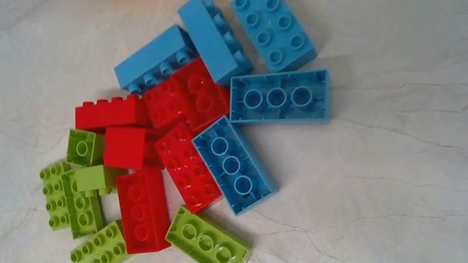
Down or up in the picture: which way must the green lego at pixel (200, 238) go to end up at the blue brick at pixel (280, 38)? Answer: up
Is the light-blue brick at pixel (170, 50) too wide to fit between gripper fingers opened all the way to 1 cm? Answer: yes
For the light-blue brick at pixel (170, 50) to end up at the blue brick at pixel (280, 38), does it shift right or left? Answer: right
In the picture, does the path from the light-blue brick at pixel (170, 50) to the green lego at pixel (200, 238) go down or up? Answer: down
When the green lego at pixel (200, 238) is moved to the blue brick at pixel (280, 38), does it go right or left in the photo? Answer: right
